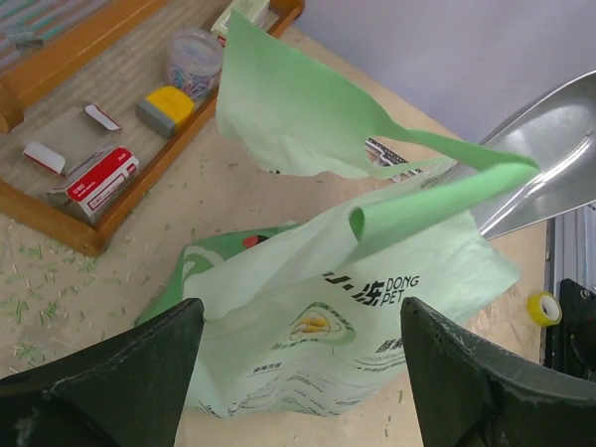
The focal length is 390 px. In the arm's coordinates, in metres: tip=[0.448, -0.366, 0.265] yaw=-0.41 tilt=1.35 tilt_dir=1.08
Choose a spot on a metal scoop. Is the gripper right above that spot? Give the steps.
Metal scoop: pixel (577, 129)
Going straight down, the gripper lands at: (266, 340)
Gap right in the image ~ 0.173 m
Gap up in the image ~ 0.130 m
Image right, in the arm's axes = (cos(yaw), sin(yaw)) = (cos(-0.41), sin(-0.41)) = (0.917, -0.399)
Image up, in the arm's axes = (-sin(yaw), cos(yaw)) = (0.399, 0.917)
Move = gap right * image right + gap up * image up = 0.173 * (0.917, -0.399) + 0.130 * (0.399, 0.917) = (0.211, 0.050) m
Goal = tip + move = (0.448, -0.366) + (0.211, 0.050) = (0.659, -0.316) m
Length of the move = sqrt(0.211**2 + 0.050**2) = 0.217 m
Lined up (within 0.02 m)? 0.217 >= 0.02, so no
